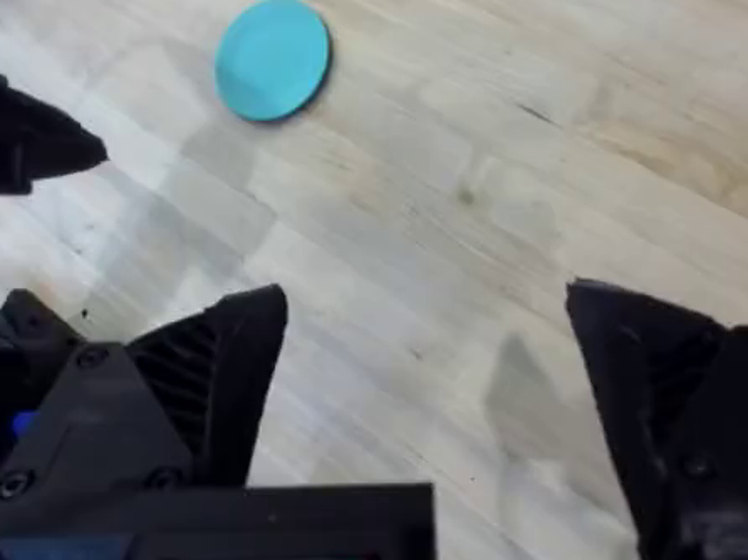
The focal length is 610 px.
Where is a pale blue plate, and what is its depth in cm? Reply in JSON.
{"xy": [272, 61], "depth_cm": 55.4}
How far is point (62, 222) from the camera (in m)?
0.605
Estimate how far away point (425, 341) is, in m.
0.482
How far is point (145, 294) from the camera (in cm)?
56.5
